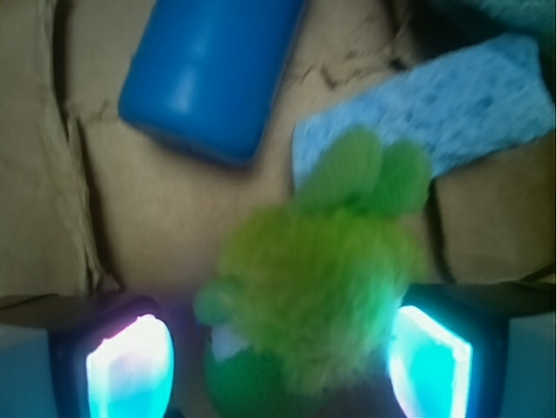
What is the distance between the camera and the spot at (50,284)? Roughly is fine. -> 3 inches.
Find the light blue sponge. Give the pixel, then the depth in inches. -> (434,105), 3 inches
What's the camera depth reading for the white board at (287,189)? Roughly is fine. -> I can't tell, because I don't see any white board.
